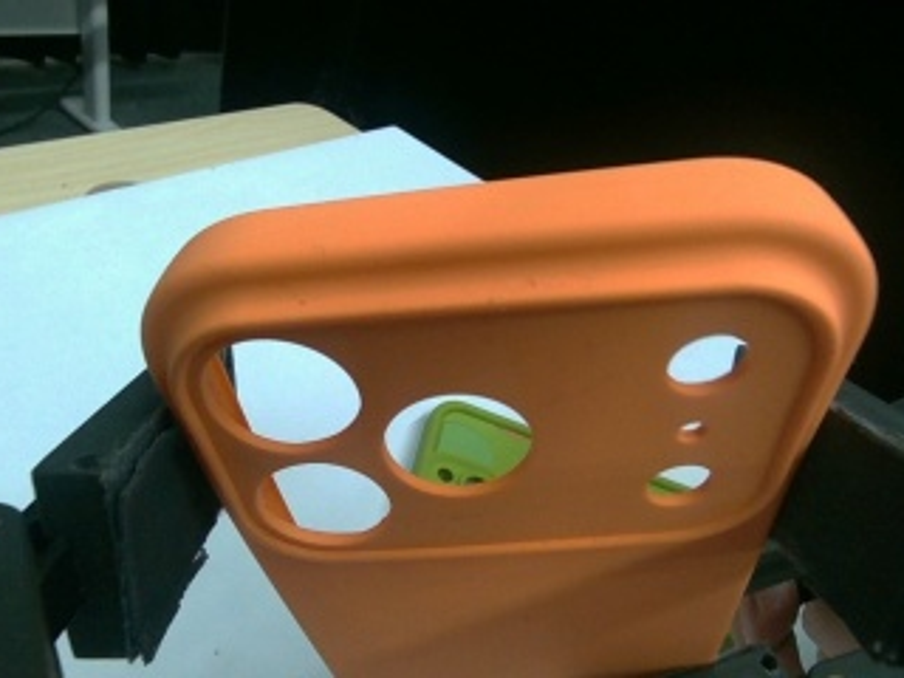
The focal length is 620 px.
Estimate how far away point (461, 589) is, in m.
0.091
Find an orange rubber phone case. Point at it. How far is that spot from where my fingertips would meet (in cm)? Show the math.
Where the fingertips would meet: pixel (479, 379), depth ≈ 11.4 cm
Orange rubber phone case: pixel (524, 289), depth ≈ 5.8 cm
Forward = object depth - fingertip depth = 5.8 - 11.4 = -5.6 cm
Right of the fingertips ≈ 0.0 cm
Down from the fingertips ≈ -1.2 cm
Total distance = sqrt(forward^2 + right^2 + down^2) = sqrt((-5.6)^2 + 0.0^2 + (-1.2)^2) = 5.7 cm
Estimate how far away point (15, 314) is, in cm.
26.6
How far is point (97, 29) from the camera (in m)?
1.487
